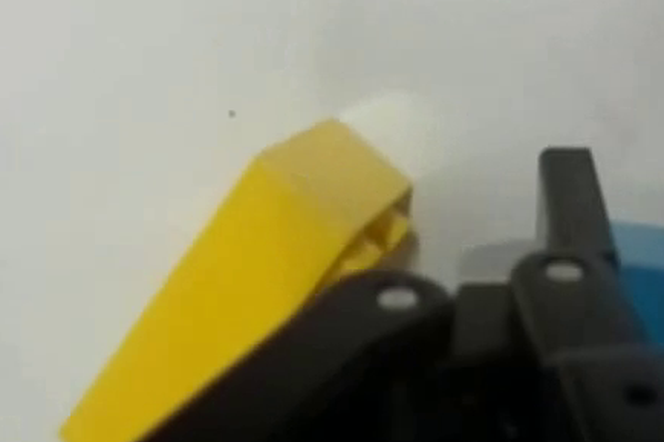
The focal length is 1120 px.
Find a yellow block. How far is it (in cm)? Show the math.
Location: (309, 222)
Endpoints: (106, 366), (385, 159)
Apparent span = sqrt((385 - 106)^2 + (366 - 159)^2) = 347 px
Physical span: about 5.6 cm
Distance = focal length * physical span / apparent span = 1120 * 5.6 / 347 = 18.1 cm
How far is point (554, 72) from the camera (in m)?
0.183
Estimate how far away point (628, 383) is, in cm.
9.8
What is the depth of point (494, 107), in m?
0.187
